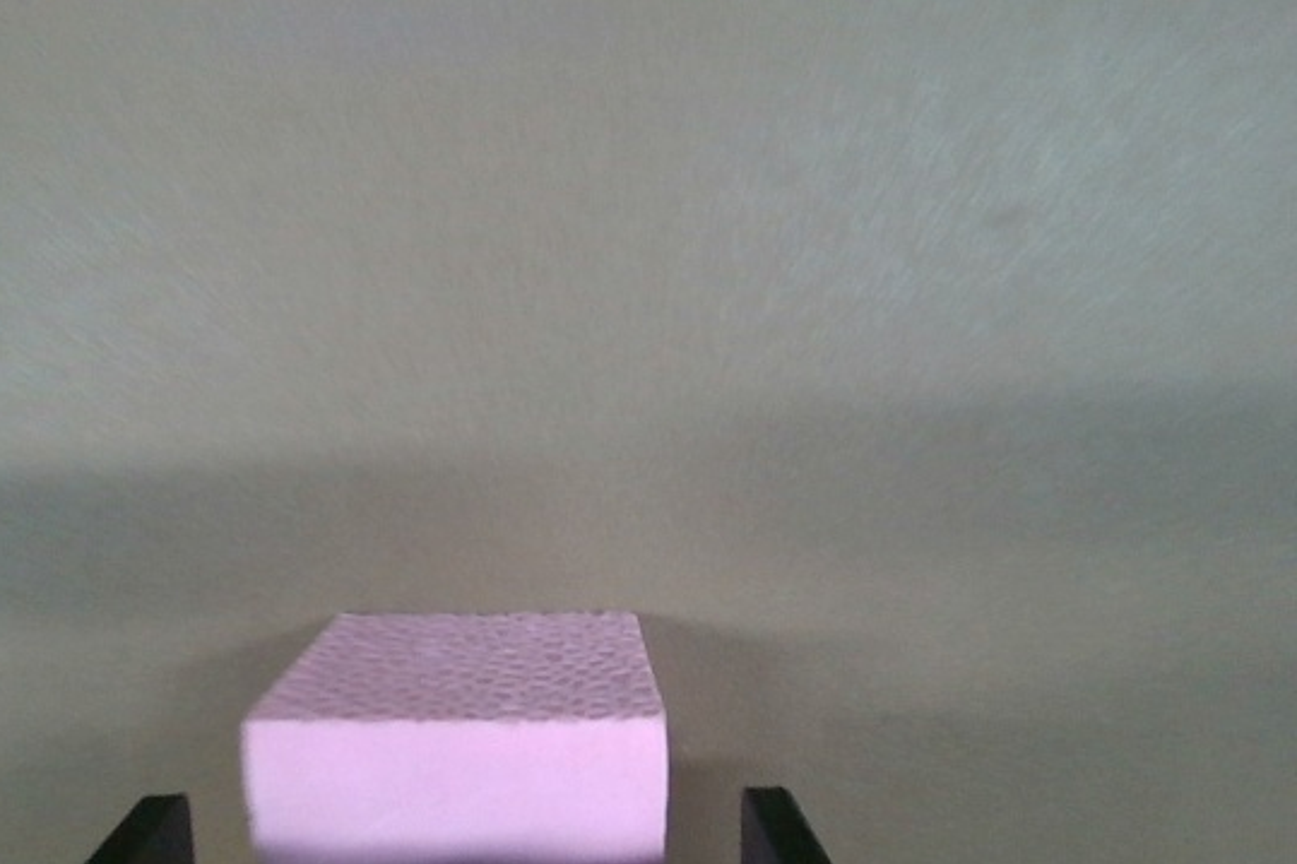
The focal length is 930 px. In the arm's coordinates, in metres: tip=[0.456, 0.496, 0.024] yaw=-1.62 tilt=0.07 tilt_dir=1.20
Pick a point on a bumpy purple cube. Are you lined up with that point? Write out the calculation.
Bumpy purple cube: at (455, 821)
Going straight down, the gripper lands at: (471, 802)
Gap right in the image ≈ 0.002 m
Gap up in the image ≈ 0.015 m, after correcting for the viewing angle (in raw pixels, the point is below the landing spot)
Image right, in the arm's axes = (cos(yaw), sin(yaw)) = (cos(-1.62), sin(-1.62)) = (-0.049, -0.999)
Image up, in the arm's axes = (-sin(yaw), cos(yaw)) = (0.999, -0.049)
Move = gap right · image right + gap up · image up = 0.002 · (-0.049, -0.999) + 0.015 · (0.999, -0.049) = (0.015, -0.003) m
New position = tip + move = (0.456, 0.496) + (0.015, -0.003) = (0.471, 0.493) m
Distance to move = √(0.015² + (-0.003)²) = 0.015 m
Lined up (within 0.02 m)? 0.015 < 0.02, so yes
